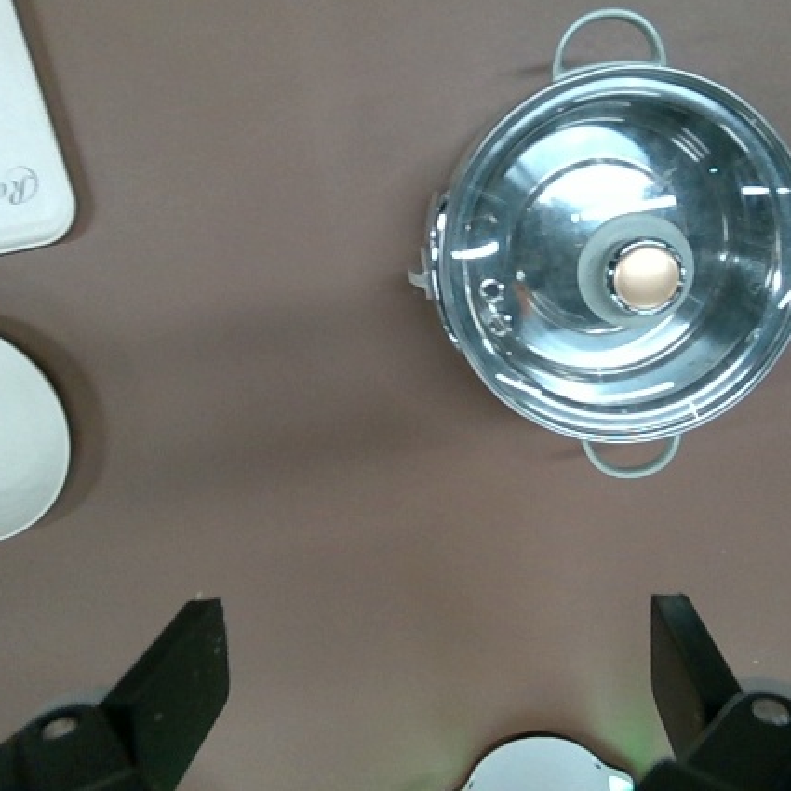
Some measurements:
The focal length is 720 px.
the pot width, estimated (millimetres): 243
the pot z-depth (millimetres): 412
